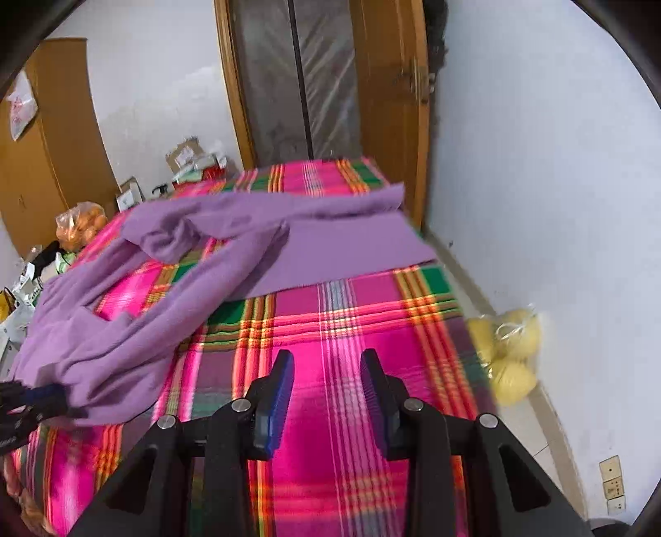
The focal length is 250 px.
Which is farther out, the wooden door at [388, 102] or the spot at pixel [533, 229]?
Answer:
The wooden door at [388, 102].
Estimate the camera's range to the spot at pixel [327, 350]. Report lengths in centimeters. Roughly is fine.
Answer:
About 19 centimetres.
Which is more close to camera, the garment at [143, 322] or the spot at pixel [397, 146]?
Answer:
The garment at [143, 322].
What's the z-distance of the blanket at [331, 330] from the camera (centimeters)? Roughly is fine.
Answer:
About 20 centimetres.
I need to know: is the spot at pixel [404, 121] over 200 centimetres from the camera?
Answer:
No.
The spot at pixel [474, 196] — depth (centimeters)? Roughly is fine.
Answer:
About 88 centimetres.
